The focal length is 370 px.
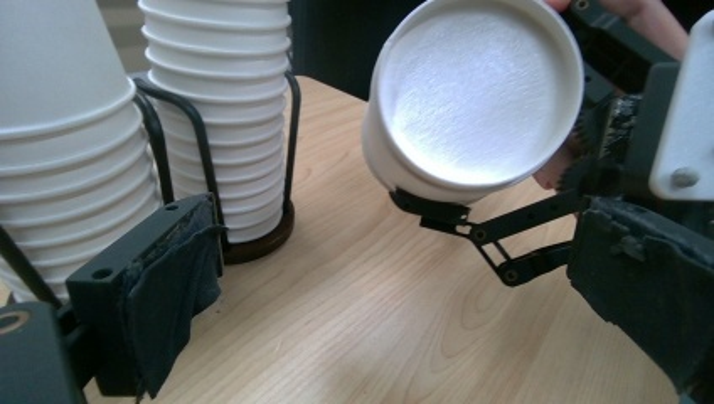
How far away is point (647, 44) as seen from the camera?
0.151 metres

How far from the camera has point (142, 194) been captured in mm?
196

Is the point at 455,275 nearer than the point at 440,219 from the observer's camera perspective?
No

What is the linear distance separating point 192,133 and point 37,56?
91mm

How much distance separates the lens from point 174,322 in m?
0.072

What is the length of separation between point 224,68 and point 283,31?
4.5 centimetres

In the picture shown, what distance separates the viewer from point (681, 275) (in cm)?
6.4

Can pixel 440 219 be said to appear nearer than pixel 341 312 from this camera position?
Yes

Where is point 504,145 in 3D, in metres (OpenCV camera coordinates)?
(0.056, -0.022, 0.138)

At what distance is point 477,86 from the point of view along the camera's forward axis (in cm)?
13.8

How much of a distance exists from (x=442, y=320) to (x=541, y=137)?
0.545 feet

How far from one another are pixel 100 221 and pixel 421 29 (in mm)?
171

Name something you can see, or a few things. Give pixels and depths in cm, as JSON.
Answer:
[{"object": "cup", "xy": [480, 93], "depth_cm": 13.8}]

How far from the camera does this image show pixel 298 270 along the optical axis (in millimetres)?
286

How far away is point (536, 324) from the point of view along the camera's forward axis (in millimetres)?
269

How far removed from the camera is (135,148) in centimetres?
18.5

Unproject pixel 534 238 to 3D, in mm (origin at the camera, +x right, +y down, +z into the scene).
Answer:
(171, 34, 349)

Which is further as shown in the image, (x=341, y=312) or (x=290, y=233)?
(x=290, y=233)
